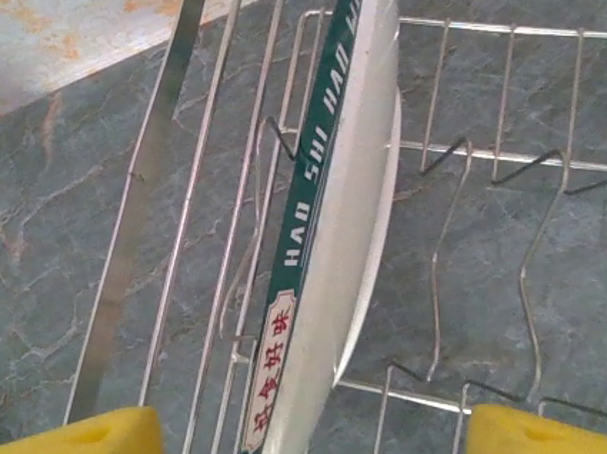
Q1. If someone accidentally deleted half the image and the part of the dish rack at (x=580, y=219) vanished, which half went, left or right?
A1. right

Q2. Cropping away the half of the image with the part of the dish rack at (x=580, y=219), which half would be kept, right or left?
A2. left

